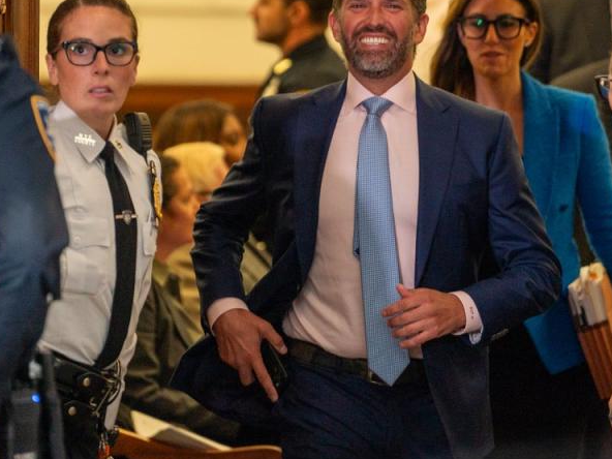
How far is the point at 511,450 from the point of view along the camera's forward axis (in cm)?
899

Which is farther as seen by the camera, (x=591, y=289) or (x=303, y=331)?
(x=591, y=289)

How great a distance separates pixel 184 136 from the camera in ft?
40.3

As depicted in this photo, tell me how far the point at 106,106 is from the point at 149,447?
205 centimetres

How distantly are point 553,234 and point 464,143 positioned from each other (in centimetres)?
170

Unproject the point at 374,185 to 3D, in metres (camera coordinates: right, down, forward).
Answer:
(0.15, -0.10, 6.91)

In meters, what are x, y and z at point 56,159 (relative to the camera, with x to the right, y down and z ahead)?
(-0.46, -0.13, 5.95)

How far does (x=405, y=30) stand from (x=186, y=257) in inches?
143

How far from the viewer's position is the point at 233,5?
1597cm

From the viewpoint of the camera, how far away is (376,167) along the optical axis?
22.7 feet

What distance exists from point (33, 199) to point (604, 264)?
3981mm

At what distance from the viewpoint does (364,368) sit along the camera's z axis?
6.89 m

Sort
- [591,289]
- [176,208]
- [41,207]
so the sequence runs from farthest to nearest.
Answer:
[176,208] → [591,289] → [41,207]

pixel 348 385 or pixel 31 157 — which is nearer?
pixel 31 157

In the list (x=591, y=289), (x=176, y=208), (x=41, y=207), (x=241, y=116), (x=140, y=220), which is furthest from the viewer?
(x=241, y=116)

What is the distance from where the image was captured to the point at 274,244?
23.7 feet

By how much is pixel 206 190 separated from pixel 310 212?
4.16 meters

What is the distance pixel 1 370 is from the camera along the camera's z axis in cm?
504

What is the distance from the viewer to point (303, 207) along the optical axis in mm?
6966

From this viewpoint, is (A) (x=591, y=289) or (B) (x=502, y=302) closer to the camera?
(B) (x=502, y=302)

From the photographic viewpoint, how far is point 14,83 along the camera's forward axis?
5.24 metres

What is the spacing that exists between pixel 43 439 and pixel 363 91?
188 cm

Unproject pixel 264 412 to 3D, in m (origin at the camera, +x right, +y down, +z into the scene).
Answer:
(-0.09, 0.41, 7.21)
